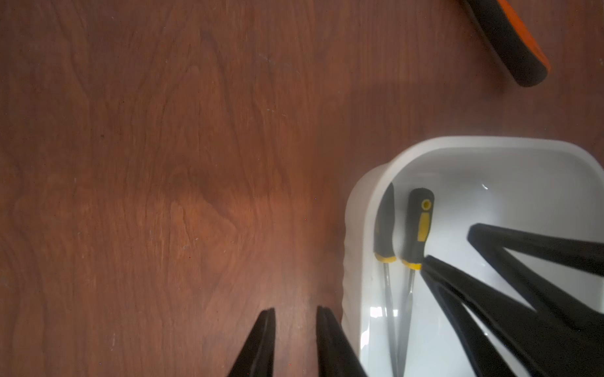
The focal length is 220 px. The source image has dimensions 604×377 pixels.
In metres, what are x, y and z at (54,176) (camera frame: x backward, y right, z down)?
(-0.152, -0.174, -0.008)

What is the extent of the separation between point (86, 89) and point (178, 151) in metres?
0.072

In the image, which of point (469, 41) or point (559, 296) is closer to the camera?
point (559, 296)

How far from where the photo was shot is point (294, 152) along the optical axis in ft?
0.572

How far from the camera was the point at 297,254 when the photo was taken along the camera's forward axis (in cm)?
18.0

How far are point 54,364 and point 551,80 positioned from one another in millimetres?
460

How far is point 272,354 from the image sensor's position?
0.084m

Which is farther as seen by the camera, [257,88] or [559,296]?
[257,88]

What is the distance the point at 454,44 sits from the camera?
7.33 inches

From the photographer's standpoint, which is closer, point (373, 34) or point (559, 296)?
point (559, 296)

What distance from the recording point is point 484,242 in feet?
0.455

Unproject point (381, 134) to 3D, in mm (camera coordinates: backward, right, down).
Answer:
(-183, 66, -42)

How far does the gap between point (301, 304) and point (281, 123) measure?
0.138 meters

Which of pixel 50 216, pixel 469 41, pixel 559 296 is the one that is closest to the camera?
pixel 559 296

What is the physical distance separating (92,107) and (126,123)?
0.024 m

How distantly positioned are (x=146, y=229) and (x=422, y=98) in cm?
24.1

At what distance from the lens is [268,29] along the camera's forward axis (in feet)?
0.545

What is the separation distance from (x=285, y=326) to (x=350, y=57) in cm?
21.1

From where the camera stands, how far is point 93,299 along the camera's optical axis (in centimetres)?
16.1

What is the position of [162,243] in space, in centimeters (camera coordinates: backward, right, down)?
(-16.5, -10.5, 3.9)

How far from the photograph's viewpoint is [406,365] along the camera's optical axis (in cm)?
19.7

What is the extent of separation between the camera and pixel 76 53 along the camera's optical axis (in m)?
0.150

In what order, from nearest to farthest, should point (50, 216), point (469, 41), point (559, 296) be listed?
point (559, 296)
point (50, 216)
point (469, 41)
